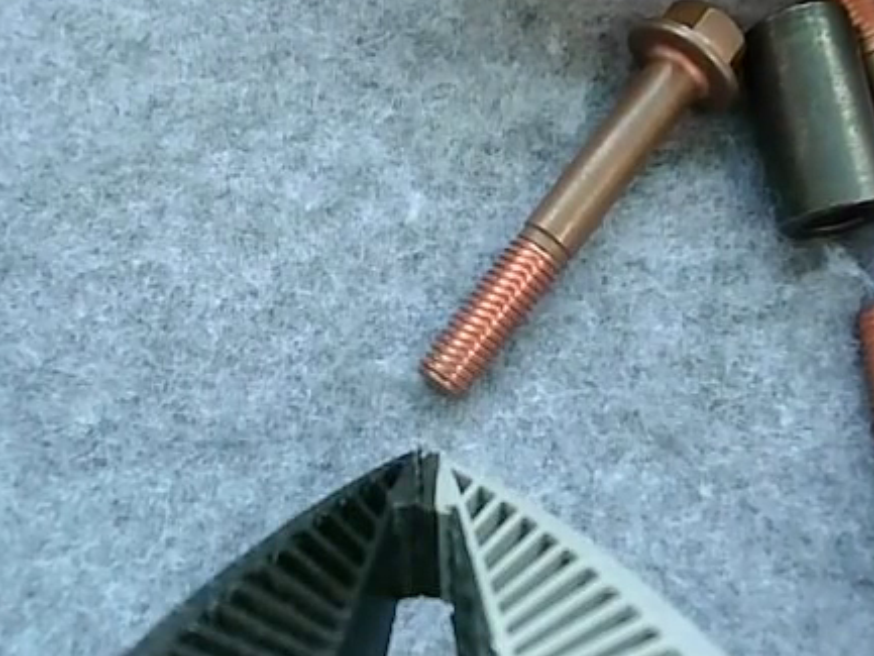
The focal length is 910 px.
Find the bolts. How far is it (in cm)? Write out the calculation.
Location: (576, 208)
Edge pixels: (440, 333), (726, 15)
Span in the image = sqrt((726 - 440)^2 + (333 - 15)^2) = 428 px
Real span: about 6.7 cm
Distance = focal length * real span / span in the image = 910 * 6.7 / 428 = 14.2 cm
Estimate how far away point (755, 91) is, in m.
0.15
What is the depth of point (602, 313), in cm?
14.7
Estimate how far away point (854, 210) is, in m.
0.14
